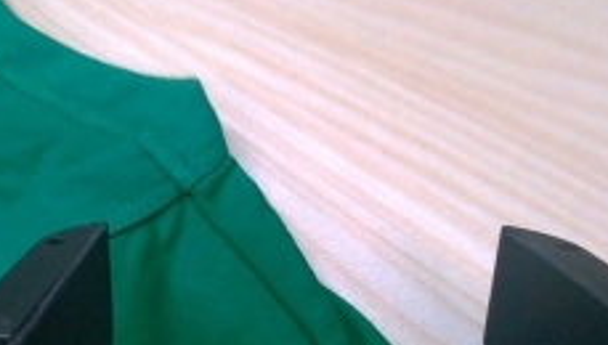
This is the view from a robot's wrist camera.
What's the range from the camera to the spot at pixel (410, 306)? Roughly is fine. ~0.13 metres
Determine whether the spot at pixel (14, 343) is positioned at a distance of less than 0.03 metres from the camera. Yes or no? No
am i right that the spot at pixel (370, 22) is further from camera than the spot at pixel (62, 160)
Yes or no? Yes
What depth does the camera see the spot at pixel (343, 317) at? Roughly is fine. ~0.13 metres
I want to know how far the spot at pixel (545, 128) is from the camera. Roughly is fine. ~0.17 metres
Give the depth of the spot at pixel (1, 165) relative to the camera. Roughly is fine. ~0.14 metres
